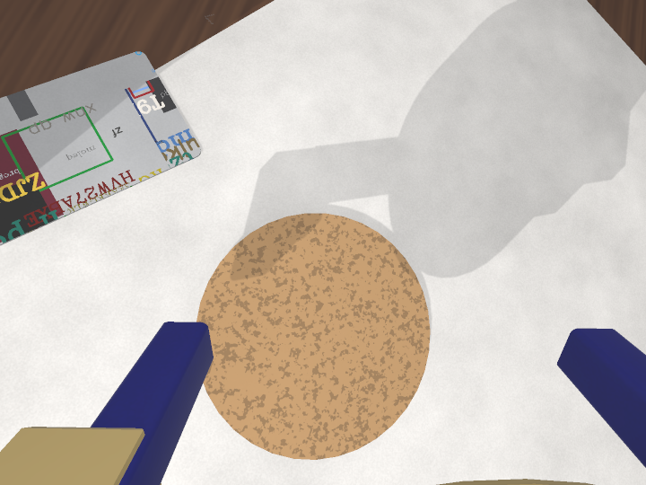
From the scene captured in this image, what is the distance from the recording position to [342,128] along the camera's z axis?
5.93 inches

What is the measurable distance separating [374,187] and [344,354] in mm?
76

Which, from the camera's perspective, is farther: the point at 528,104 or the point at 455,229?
the point at 528,104

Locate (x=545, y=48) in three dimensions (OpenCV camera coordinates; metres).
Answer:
(0.130, -0.114, 0.185)

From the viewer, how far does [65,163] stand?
4.89 inches

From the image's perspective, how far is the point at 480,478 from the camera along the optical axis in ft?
0.44

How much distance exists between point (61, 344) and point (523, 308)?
7.65 inches

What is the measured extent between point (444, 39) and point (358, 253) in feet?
0.43

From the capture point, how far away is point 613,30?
199 mm

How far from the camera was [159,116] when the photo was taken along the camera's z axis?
0.441 feet

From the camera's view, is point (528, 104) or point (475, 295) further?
point (528, 104)

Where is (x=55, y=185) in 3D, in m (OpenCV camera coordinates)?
(-0.103, -0.022, 0.122)

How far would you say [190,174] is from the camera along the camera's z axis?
0.13 metres

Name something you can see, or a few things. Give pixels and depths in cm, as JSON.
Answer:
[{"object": "coaster", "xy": [314, 336], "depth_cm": 12.7}, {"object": "card", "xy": [85, 141], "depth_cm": 12.7}]

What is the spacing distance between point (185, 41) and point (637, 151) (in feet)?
0.83

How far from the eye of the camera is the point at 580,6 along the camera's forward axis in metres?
0.20

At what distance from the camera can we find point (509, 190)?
0.533 ft

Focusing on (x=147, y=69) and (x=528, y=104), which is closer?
(x=147, y=69)
